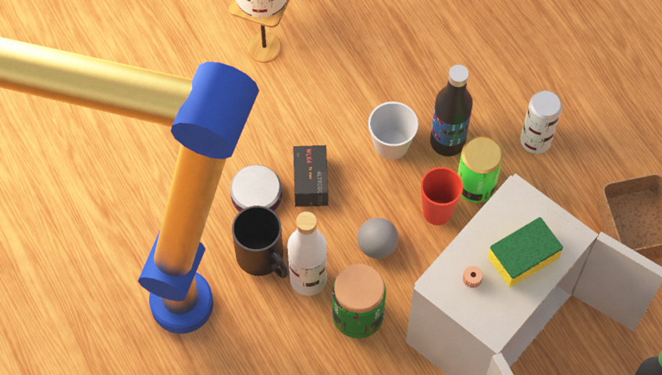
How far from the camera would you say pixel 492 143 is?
232.5cm

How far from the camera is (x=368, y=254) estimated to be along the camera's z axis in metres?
2.335

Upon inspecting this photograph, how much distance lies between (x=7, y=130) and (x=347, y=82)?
1.917 feet

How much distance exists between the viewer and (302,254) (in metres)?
2.206

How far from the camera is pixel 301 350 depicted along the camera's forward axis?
2306mm

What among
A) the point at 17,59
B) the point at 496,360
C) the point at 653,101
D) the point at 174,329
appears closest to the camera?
the point at 17,59

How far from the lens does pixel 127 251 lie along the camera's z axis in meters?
2.377

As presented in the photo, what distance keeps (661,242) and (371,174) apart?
0.489m

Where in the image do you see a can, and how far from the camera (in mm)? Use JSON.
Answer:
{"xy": [479, 169], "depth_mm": 2305}

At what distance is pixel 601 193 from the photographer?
7.775 ft

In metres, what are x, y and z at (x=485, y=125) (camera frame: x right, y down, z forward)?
(0.262, -0.106, 2.476)

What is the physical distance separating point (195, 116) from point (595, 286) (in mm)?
891

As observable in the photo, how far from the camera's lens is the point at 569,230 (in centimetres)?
213.7

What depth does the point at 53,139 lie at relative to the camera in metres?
2.463

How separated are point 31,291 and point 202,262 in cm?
27.8

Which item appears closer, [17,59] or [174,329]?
[17,59]

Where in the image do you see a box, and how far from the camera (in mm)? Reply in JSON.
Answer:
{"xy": [311, 176], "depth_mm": 2378}

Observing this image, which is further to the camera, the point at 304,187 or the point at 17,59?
the point at 304,187

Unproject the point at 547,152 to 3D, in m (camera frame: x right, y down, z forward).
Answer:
(0.365, -0.059, 2.454)
